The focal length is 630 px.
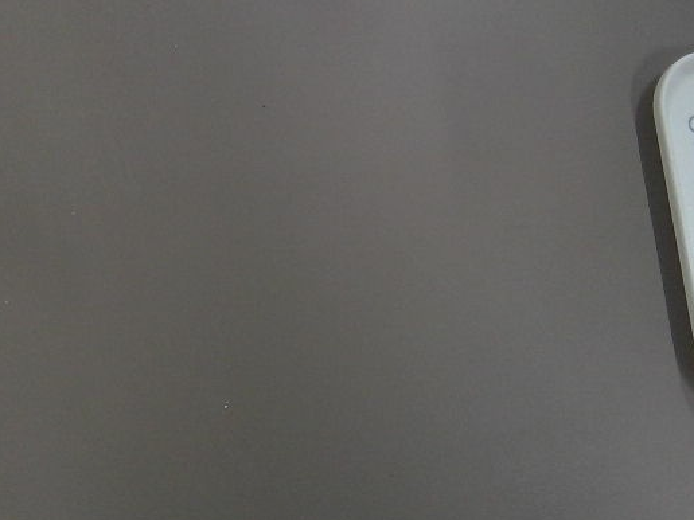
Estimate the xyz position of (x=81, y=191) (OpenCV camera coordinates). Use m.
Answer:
(-0.129, -0.033, 0.302)

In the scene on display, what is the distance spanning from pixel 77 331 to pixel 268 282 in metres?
0.094

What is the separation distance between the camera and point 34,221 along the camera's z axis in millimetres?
297

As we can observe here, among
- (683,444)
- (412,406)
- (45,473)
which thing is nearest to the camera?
(45,473)

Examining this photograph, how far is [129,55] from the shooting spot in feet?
1.015

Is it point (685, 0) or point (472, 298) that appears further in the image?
point (685, 0)

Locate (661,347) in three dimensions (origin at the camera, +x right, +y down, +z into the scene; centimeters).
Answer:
(18.8, 5.2, 37.8)

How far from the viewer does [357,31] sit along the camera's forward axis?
339 mm

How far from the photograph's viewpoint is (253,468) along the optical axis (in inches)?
12.57

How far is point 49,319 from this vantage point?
0.297 metres

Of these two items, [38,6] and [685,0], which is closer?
[38,6]

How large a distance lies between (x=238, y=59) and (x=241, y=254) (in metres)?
0.102

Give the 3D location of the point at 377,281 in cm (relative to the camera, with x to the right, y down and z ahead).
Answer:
(1.6, 1.2, 33.8)

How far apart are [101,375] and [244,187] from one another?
0.379ft

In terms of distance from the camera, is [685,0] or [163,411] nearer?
[163,411]

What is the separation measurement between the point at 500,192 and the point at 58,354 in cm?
24.7

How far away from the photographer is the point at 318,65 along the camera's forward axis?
0.333 m

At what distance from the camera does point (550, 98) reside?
1.201 feet

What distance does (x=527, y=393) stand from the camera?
0.357m

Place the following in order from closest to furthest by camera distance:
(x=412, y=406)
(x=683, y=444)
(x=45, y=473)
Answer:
(x=45, y=473)
(x=412, y=406)
(x=683, y=444)

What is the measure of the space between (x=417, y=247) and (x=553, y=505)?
0.166m

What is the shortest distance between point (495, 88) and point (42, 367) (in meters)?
0.281

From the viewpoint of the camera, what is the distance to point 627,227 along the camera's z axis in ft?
1.232
